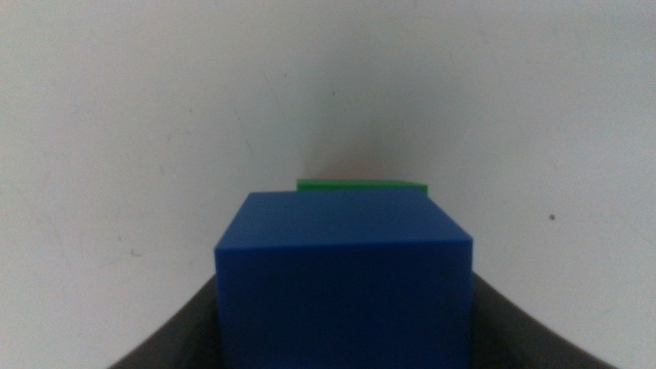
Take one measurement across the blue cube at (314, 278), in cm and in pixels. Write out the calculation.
Actual size ≈ 5.6 cm
Edges: (216, 278), (472, 278)
Size in the image = 472 − 216 = 256 px
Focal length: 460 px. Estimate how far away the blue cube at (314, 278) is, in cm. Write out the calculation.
Distance from the camera = focal length × actual size ÷ size in the image = 460 × 5.6 ÷ 256 = 10.1 cm
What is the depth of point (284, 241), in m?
0.102
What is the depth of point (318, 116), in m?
0.268
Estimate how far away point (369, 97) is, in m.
0.269
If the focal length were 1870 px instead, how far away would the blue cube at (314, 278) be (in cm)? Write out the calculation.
Distance from the camera = focal length × actual size ÷ size in the image = 1870 × 5.6 ÷ 256 = 40.9 cm
